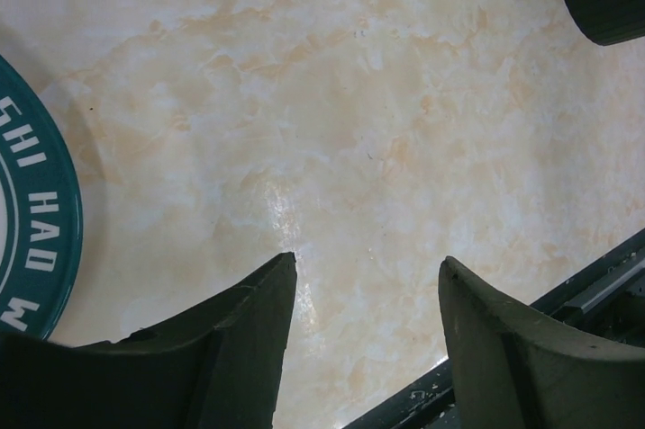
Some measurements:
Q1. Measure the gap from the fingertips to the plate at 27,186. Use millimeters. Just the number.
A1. 148

